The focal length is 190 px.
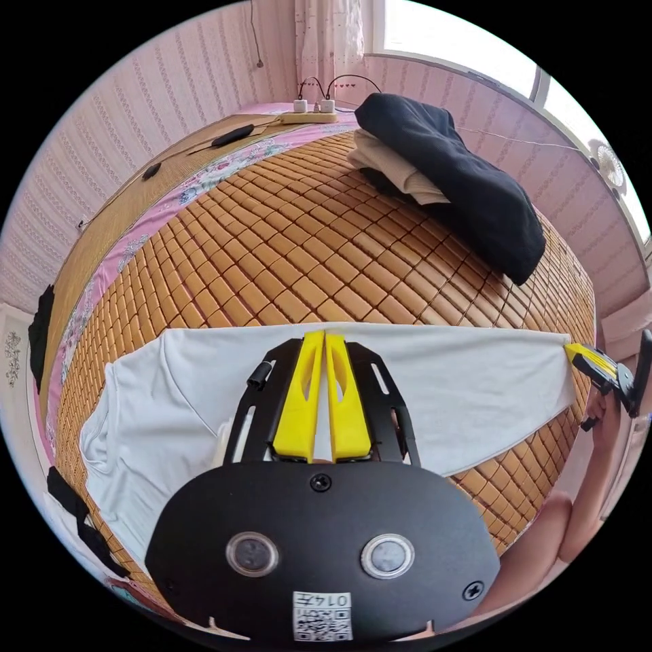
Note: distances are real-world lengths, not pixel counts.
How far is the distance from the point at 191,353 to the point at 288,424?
17.3 cm

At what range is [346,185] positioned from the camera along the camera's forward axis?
0.253m

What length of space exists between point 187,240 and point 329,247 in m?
0.234

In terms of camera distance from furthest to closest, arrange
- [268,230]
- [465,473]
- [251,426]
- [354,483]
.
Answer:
[268,230]
[465,473]
[251,426]
[354,483]

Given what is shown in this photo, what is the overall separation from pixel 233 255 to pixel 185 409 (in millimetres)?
194

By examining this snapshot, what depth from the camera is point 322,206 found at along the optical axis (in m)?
0.241

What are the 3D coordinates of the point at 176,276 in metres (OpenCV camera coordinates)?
(-0.217, -0.079, 0.216)

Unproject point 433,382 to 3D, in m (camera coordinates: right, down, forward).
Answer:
(0.102, 0.049, 0.163)

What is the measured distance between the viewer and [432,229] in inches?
8.74

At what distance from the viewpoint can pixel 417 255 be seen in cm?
20.8

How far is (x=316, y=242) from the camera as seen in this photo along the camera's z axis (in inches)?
8.61

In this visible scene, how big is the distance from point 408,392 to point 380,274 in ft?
0.417

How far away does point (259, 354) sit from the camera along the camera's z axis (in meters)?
0.176

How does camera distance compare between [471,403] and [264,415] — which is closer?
[264,415]

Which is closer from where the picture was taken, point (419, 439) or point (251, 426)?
point (251, 426)

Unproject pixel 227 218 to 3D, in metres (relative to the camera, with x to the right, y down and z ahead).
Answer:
(-0.156, -0.179, 0.245)

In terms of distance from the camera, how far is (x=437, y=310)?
0.187 m

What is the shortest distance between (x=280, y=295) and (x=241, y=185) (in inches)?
10.53

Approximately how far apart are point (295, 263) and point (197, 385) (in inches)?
6.82

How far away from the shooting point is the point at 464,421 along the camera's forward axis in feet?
0.489

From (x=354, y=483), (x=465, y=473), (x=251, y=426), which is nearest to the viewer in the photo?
(x=354, y=483)

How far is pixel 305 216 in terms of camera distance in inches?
9.20
